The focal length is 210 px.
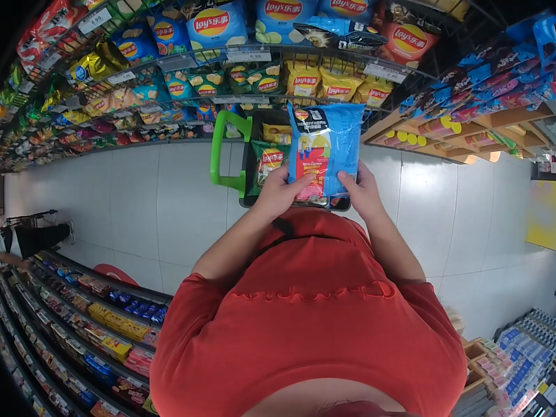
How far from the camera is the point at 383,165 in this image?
133.2 cm

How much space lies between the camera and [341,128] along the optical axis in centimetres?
33.4

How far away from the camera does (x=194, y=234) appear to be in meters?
1.45

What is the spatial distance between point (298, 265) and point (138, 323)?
1.45 meters

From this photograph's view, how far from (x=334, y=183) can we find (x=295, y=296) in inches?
9.39

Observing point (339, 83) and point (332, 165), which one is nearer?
point (332, 165)

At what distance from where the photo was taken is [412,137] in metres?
1.00

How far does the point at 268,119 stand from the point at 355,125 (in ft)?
1.87

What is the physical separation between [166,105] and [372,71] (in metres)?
0.73

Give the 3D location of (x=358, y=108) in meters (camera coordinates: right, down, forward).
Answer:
(0.145, -0.187, 0.346)

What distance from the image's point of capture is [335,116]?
1.094 ft

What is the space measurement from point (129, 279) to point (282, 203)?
5.896ft

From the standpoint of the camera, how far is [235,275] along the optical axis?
36.3 cm

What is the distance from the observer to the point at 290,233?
40.0cm

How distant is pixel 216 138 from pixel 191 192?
957mm

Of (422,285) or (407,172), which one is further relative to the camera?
(407,172)

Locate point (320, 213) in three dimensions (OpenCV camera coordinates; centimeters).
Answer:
(9.2, 1.1, 45.4)

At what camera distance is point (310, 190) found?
408 mm

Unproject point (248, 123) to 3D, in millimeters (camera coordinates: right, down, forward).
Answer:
(-110, -310, 733)

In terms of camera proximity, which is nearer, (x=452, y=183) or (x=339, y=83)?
(x=339, y=83)

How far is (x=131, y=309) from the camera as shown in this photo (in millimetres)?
1159

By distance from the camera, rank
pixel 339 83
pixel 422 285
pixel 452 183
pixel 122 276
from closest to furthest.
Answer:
pixel 422 285, pixel 339 83, pixel 452 183, pixel 122 276

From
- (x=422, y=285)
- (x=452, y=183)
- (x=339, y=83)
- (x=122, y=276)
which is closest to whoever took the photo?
(x=422, y=285)
